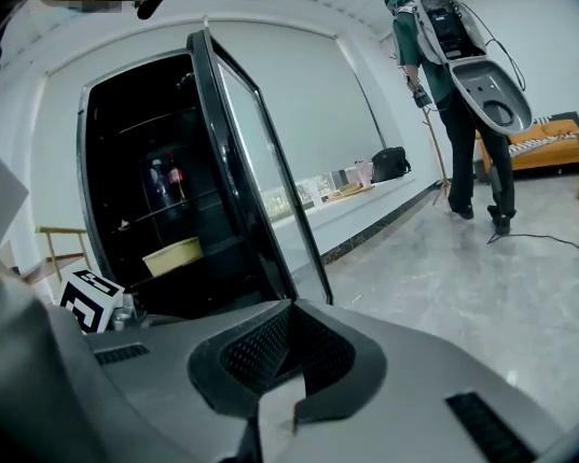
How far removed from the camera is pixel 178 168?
0.506 m

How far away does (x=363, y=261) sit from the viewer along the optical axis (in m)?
0.970

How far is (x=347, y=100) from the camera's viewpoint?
1.408m

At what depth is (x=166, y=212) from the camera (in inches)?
19.96

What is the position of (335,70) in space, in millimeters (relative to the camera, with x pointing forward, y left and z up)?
(1333, -531, 1865)

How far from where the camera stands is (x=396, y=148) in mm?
1322

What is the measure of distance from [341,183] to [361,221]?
1.413ft

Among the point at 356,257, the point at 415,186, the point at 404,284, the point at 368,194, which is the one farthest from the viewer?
the point at 415,186

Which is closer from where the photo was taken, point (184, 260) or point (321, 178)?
point (184, 260)

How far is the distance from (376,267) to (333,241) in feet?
1.117

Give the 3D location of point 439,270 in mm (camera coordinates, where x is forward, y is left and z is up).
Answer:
(580, -683, -196)

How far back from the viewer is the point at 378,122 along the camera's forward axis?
5.251 feet

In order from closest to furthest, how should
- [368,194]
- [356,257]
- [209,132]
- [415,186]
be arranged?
1. [209,132]
2. [356,257]
3. [368,194]
4. [415,186]

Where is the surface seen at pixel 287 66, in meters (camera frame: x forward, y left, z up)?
(1.095, 0.034, 1.551)

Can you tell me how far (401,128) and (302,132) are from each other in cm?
132.9

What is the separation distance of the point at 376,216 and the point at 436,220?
0.498m

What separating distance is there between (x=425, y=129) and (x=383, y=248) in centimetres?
233.6

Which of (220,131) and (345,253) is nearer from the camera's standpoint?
(220,131)

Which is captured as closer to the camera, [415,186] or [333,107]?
[333,107]

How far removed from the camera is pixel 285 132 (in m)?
1.134

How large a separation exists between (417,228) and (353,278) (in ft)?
2.337

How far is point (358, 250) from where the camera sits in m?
1.138

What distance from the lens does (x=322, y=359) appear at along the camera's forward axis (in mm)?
77
